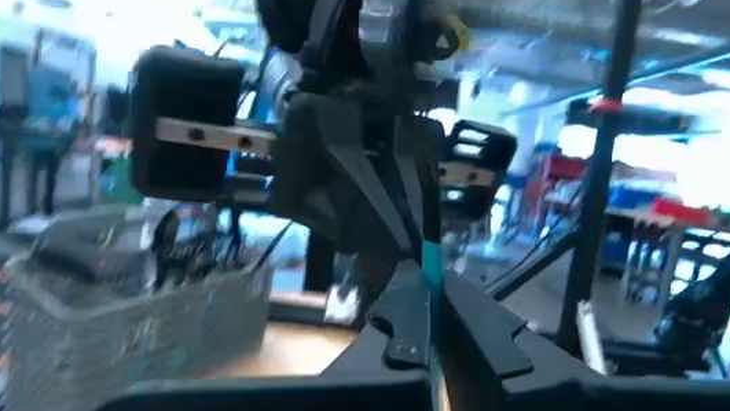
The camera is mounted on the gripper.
depth reading for the point at (583,336) = 731mm
more distant of the point at (675,118) / the point at (362,65) = the point at (675,118)
distance between the point at (583,336) and the point at (723,11) = 4271mm
